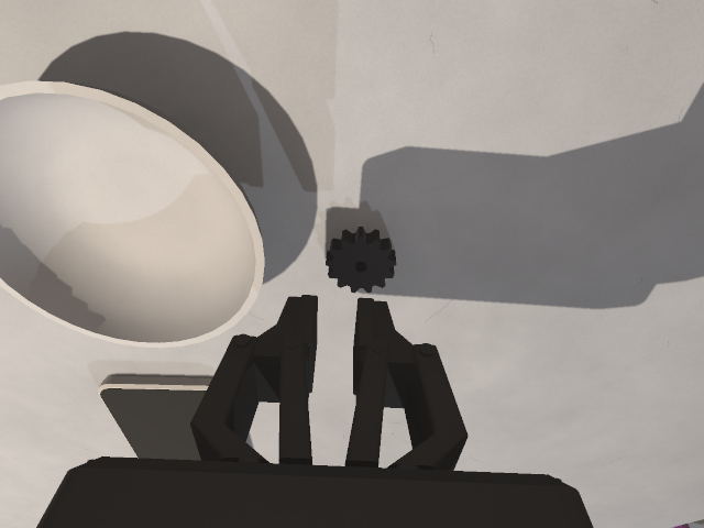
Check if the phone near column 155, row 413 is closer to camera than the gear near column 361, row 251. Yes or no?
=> No
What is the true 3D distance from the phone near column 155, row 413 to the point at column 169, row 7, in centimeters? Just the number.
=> 20.3
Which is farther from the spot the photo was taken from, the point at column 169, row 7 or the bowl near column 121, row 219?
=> bowl near column 121, row 219
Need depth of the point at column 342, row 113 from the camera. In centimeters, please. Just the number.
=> 13.8
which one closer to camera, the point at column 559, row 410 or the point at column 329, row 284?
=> point at column 329, row 284
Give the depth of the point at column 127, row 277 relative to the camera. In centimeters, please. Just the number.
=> 17.3
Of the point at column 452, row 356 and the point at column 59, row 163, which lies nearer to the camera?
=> point at column 59, row 163
